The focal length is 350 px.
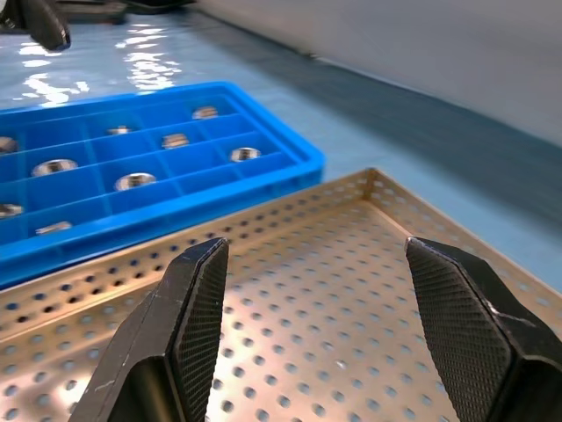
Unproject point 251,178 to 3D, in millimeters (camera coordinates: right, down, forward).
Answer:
(-22, -28, 280)

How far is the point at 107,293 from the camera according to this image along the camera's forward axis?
0.769 feet

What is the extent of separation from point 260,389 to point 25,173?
0.289 m

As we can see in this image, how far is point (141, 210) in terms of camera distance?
0.783ft

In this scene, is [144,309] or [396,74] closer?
[144,309]

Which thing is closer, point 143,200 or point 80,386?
point 80,386

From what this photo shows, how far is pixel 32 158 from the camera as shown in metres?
0.321

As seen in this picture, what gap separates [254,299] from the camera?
254 mm

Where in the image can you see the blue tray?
[271, 167]

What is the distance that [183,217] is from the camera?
0.252m

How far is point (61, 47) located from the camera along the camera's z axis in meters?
0.184

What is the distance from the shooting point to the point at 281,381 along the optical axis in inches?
8.27

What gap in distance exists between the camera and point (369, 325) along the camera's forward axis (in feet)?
0.803

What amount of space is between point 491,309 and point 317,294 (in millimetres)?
202

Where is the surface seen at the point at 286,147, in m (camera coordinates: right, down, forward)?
(0.009, -0.066, 0.347)

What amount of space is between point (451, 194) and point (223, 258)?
13.23 inches

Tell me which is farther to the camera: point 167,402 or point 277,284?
point 277,284

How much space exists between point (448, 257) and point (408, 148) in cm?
39.3
